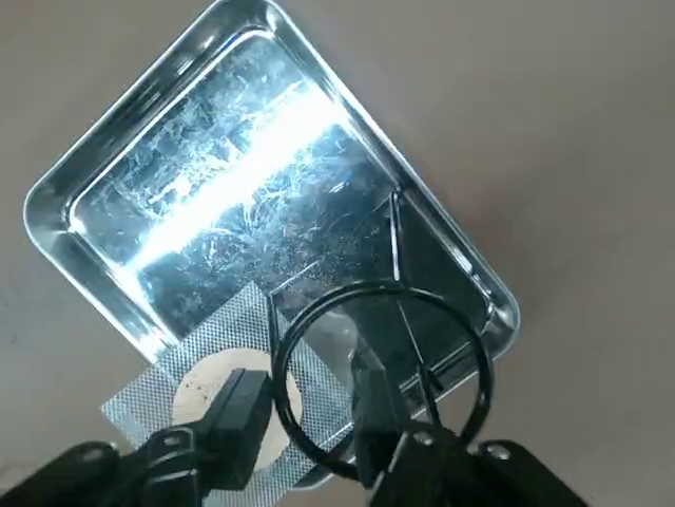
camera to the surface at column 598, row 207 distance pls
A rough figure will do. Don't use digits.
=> Twenty-five centimetres.
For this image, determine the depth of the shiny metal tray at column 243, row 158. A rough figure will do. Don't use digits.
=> Twenty-five centimetres.
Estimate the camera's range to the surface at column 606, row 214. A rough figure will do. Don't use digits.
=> Twenty-six centimetres.
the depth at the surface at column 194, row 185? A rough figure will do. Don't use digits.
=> Twenty-six centimetres.
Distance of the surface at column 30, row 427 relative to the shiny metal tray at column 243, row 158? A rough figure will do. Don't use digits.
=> Twenty-six centimetres.
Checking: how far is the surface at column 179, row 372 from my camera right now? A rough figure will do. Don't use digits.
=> Twenty-six centimetres.
